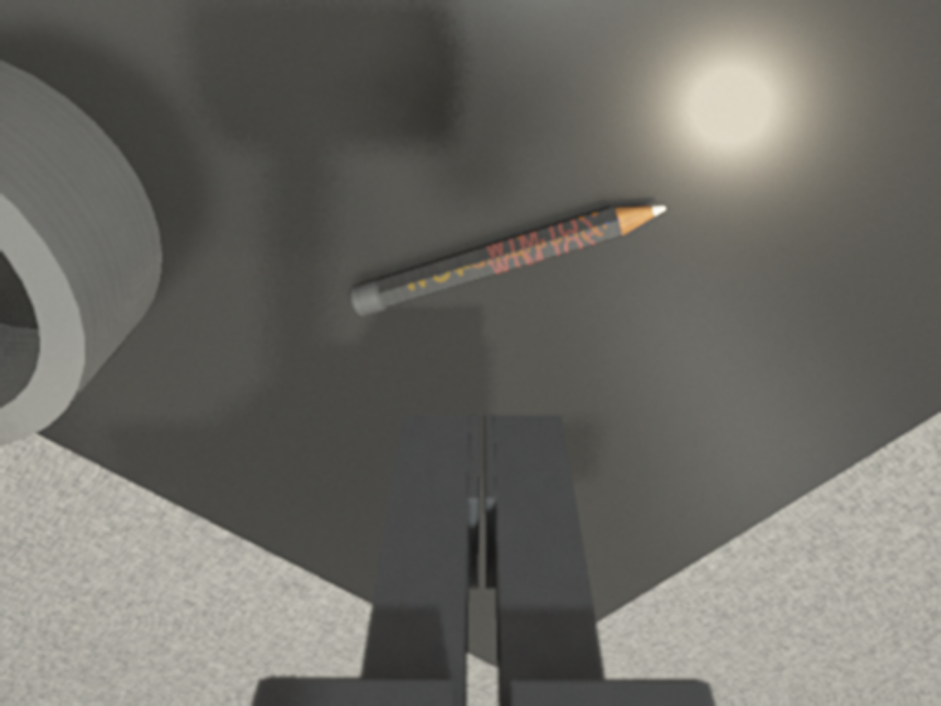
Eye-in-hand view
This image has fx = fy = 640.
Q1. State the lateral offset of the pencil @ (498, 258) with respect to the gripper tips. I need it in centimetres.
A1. 0.5 cm right

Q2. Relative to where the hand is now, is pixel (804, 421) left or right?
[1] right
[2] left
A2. 1

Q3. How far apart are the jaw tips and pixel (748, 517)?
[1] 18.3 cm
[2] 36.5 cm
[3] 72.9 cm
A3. 1

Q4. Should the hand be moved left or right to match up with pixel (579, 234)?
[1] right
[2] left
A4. 1

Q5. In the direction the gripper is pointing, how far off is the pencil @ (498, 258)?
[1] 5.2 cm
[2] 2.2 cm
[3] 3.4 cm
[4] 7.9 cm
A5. 4

